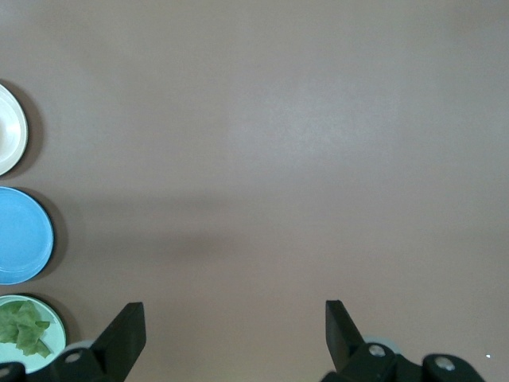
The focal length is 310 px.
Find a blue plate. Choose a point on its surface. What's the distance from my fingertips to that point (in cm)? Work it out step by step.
Where the fingertips would meet: pixel (236, 304), depth ≈ 16.4 cm
Blue plate: pixel (25, 224), depth ≈ 61.5 cm
Ahead = object depth − fingertip depth = 61.5 − 16.4 = 45.1 cm
Right of the fingertips ≈ -45.5 cm
Down from the fingertips ≈ 0.6 cm
Distance = √(ahead² + right² + down²) = √(45.1² + (-45.5)² + 0.6²) = 64.1 cm
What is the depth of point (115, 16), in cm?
57.9
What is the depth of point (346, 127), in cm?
60.5
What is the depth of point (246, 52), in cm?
58.7
